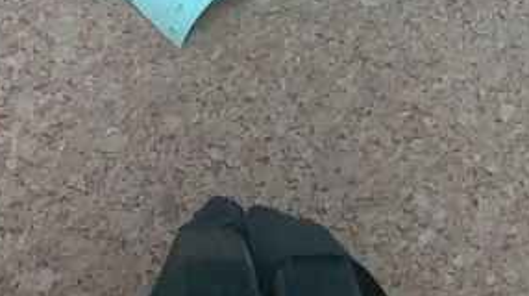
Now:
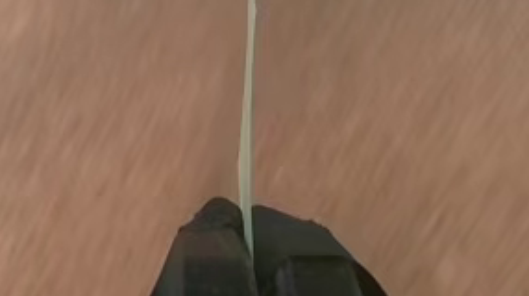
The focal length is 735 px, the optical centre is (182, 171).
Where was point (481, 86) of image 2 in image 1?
out of view
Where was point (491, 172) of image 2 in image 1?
out of view
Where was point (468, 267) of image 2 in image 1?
out of view
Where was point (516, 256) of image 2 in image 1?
out of view
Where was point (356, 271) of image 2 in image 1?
on the gripper
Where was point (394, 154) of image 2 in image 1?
out of view
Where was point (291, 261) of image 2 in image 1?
on the gripper
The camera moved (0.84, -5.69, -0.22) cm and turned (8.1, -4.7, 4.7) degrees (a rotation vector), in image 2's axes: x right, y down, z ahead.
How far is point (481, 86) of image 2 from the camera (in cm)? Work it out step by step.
Same point in image 1: out of view, so can't triangulate
Depth by eye ≈ 17.0 cm
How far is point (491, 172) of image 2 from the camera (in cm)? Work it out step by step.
Same point in image 1: out of view, so can't triangulate
Depth by eye ≈ 15.5 cm
